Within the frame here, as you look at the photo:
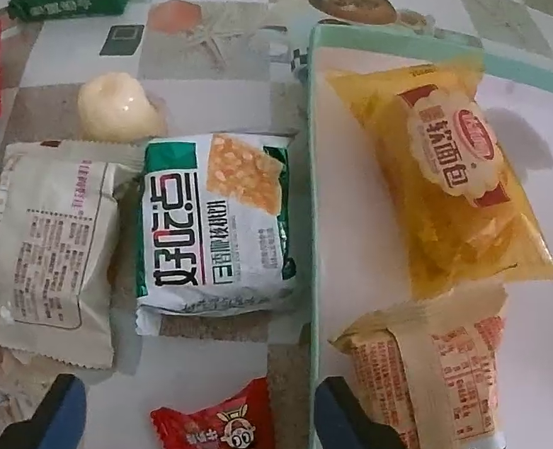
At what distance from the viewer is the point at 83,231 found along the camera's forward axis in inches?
5.72

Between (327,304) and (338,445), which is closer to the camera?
(338,445)

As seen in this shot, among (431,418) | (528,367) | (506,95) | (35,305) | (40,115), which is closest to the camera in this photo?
(431,418)

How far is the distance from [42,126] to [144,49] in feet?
0.22

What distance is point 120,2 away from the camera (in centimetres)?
21.1

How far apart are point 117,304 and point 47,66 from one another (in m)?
0.14

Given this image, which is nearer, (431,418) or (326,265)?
(431,418)

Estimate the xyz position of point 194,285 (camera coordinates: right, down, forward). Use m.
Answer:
(-0.026, 0.020, 0.138)

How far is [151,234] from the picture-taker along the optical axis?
14.2 centimetres

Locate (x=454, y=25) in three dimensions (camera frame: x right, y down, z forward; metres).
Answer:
(0.116, -0.125, 0.239)

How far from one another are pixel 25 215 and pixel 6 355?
5.8 centimetres

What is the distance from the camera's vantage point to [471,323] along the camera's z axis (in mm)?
131

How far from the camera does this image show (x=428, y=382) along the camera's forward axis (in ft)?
0.39

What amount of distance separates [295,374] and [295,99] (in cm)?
12.3

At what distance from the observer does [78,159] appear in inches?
5.96

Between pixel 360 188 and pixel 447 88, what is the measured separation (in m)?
0.06

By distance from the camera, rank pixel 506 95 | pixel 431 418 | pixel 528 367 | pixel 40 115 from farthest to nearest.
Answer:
pixel 506 95 → pixel 40 115 → pixel 528 367 → pixel 431 418

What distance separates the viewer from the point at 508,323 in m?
0.17

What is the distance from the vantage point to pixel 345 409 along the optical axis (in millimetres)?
93

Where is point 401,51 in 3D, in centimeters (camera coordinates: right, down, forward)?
(6.2, -8.3, 19.3)

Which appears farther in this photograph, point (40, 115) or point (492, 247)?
point (40, 115)

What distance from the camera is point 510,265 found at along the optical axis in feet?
0.47

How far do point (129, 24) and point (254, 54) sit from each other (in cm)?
7.3
